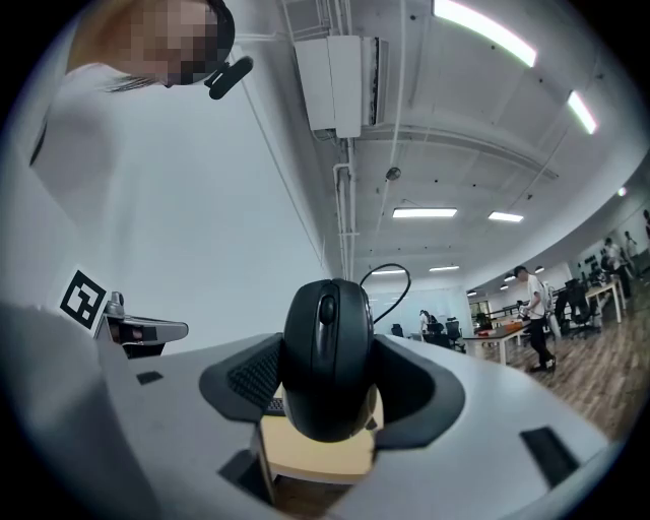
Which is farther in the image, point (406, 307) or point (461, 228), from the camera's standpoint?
point (406, 307)

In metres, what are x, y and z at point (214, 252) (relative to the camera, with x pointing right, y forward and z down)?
(-0.418, 0.500, -0.032)

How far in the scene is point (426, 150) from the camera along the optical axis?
1.940 m

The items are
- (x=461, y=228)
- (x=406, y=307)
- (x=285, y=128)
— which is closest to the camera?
(x=285, y=128)

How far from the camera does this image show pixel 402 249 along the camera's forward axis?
514.6cm

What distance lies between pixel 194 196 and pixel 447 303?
6.732 metres

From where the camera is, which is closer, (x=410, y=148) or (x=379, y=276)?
(x=410, y=148)

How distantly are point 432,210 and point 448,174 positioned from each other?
3.410 feet

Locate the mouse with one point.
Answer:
(327,355)

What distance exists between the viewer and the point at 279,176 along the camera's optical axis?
1029 mm

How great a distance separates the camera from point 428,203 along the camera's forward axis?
307.9 cm

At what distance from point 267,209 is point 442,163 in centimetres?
306.2

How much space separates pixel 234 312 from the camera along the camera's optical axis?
0.587m

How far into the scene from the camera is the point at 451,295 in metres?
4.750

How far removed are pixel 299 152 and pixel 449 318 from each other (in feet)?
21.327

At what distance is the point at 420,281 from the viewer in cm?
525.8

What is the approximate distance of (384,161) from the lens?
7.352 ft

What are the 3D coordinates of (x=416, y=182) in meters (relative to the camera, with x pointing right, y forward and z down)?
(1.760, 2.569, -1.542)
